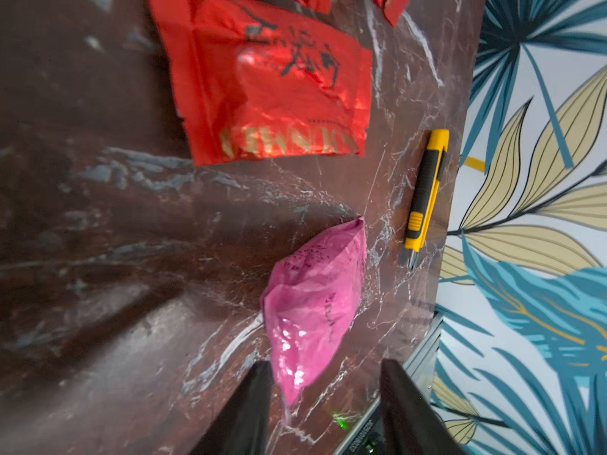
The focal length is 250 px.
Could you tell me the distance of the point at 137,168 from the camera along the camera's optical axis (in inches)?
3.84

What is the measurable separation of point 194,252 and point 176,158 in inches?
1.51

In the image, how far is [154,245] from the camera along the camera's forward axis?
0.348 feet

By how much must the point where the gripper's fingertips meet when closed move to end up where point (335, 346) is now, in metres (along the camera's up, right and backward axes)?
(-0.001, 0.007, -0.022)

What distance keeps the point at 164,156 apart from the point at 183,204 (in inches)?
0.74

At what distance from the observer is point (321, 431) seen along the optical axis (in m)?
0.23

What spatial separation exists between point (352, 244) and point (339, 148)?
0.05 m

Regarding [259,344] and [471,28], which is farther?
[471,28]

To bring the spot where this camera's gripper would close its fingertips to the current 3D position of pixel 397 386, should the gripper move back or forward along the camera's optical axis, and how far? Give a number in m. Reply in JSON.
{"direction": "back", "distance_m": 0.019}

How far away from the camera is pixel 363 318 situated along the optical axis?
249mm

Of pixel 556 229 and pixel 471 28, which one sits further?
pixel 556 229

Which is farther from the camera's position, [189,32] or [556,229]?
[556,229]

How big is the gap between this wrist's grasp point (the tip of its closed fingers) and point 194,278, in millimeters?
68

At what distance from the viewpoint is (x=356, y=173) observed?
0.20 m

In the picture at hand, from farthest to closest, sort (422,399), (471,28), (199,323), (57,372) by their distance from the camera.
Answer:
(471,28), (199,323), (57,372), (422,399)

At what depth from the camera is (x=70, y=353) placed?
0.09 meters

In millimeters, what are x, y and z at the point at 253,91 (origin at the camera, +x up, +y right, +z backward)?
(48, -18, -98)

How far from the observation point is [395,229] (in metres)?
0.27

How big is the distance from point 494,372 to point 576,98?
0.45m

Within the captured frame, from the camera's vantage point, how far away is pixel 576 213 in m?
0.34

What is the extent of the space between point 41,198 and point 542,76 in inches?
21.96

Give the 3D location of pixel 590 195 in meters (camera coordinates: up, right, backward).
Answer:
(0.044, 0.413, -0.331)

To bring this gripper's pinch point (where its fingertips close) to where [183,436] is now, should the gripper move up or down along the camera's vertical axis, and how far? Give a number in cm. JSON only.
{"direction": "down", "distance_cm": 4.6}

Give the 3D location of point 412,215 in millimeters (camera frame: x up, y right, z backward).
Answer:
(13, 125, -279)

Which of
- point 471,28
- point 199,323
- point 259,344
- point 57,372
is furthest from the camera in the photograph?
point 471,28

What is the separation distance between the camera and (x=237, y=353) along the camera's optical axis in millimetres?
146

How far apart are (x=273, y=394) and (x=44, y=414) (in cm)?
11.5
